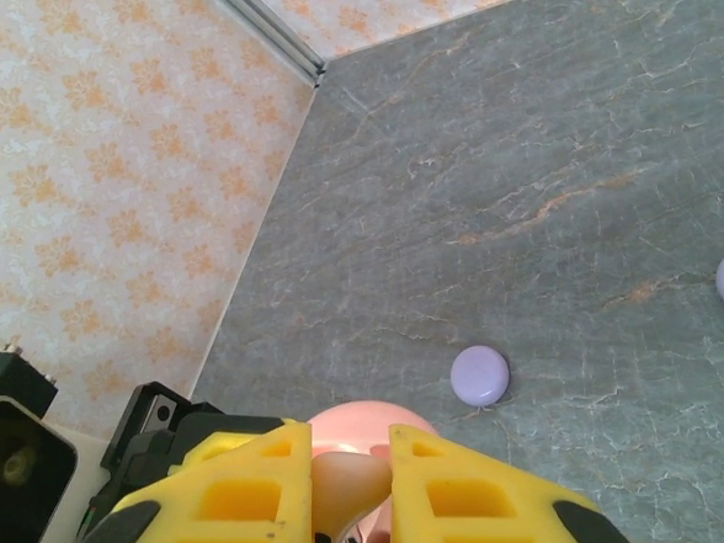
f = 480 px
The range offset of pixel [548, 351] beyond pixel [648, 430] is six centimetres.
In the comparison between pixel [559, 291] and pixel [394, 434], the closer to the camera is pixel [394, 434].
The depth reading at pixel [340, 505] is nine centimetres.
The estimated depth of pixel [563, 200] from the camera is forty-two centimetres.
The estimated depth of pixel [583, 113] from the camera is forty-four centimetres.
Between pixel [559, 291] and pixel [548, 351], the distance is five centimetres.
